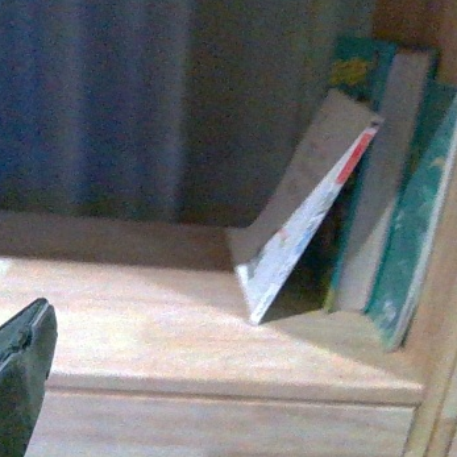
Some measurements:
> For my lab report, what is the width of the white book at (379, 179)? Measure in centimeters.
3.6 centimeters.
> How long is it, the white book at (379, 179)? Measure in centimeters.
24.1 centimeters.
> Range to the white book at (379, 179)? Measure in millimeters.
454 millimeters.
